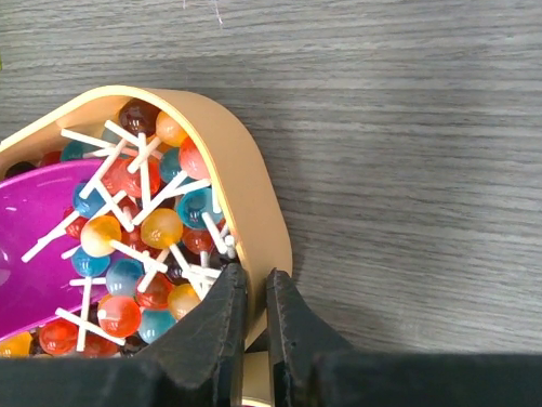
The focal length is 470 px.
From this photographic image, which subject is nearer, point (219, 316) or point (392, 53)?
point (219, 316)

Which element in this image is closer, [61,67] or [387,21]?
[387,21]

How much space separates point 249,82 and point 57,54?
95 millimetres

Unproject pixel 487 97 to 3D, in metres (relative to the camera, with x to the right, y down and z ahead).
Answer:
(0.065, -0.032, 0.142)

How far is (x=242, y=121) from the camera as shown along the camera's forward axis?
0.176m

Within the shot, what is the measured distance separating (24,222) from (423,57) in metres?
0.163

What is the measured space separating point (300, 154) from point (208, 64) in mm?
49

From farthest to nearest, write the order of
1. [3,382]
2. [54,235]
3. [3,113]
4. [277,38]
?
[3,113], [54,235], [277,38], [3,382]

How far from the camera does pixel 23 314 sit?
194 millimetres

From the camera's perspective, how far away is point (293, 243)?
0.579 ft

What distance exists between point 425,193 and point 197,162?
0.248 feet

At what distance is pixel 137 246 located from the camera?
17.2 centimetres

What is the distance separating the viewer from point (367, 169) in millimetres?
160

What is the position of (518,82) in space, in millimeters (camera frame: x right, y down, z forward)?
(72, -35, 138)

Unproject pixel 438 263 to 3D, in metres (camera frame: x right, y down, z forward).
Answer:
(0.056, 0.020, 0.156)

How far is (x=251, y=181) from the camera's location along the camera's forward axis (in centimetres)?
15.2

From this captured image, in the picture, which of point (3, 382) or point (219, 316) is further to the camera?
point (219, 316)

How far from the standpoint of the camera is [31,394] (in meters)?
0.032

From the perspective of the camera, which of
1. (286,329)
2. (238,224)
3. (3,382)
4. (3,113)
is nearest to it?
(3,382)

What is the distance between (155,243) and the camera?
0.168 metres

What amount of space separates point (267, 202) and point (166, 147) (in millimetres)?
44

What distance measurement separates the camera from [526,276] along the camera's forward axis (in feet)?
0.480
